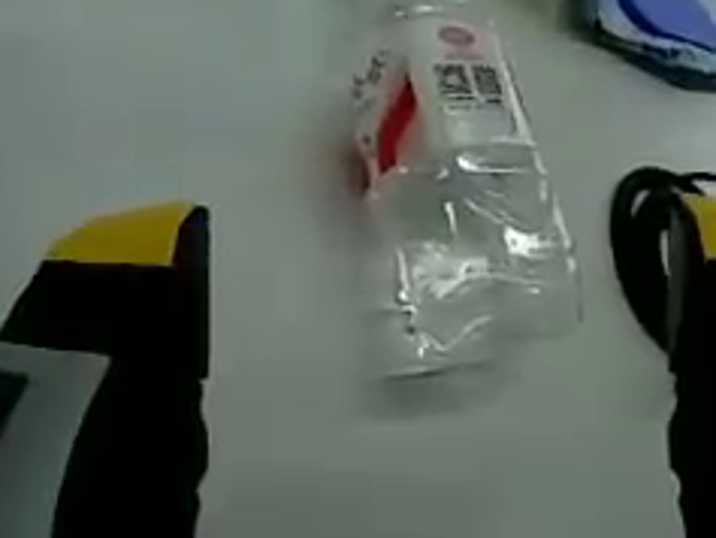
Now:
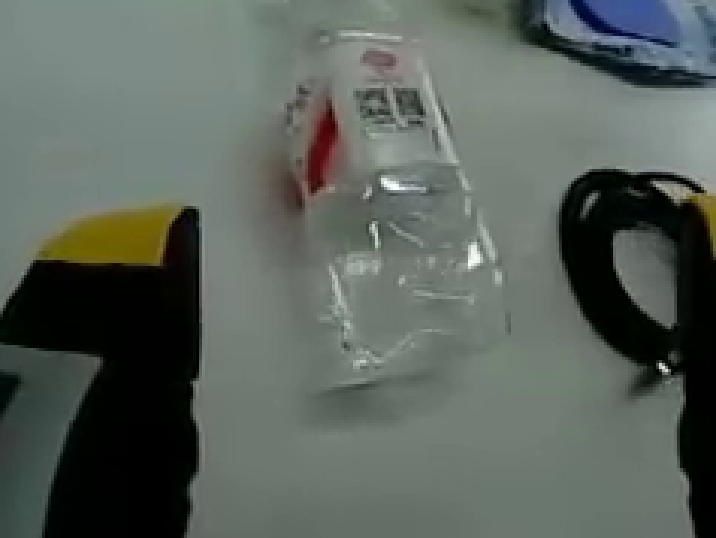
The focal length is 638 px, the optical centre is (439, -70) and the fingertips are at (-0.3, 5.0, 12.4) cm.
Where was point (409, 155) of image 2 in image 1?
[485, 135]
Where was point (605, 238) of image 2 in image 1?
[653, 236]
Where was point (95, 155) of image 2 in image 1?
[145, 127]
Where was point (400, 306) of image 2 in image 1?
[467, 292]
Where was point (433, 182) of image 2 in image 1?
[509, 164]
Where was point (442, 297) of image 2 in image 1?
[513, 282]
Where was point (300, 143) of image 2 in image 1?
[370, 119]
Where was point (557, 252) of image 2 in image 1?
[608, 246]
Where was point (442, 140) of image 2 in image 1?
[518, 121]
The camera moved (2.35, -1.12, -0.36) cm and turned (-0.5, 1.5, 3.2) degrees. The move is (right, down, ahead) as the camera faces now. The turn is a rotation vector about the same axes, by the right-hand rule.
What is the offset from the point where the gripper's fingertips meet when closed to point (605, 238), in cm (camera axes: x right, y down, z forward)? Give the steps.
In image 1: (653, 236)
Lens distortion: too large to triangulate
Depth ≈ 27.5 cm
Right of the camera ≈ 8.0 cm
Down from the camera ≈ 14.9 cm
Offset = (right, down, depth) − fingertips = (8.0, 14.9, 27.5) − (-0.3, 5.0, 12.4) = (8.3, 9.9, 15.1) cm
Between the fingers? no
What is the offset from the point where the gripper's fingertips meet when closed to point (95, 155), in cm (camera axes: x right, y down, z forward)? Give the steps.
In image 1: (145, 127)
Lens distortion: too large to triangulate
Depth ≈ 18.6 cm
Right of the camera ≈ -11.8 cm
Down from the camera ≈ 7.7 cm
Offset = (right, down, depth) − fingertips = (-11.8, 7.7, 18.6) − (-0.3, 5.0, 12.4) = (-11.5, 2.7, 6.2) cm
Between the fingers? no
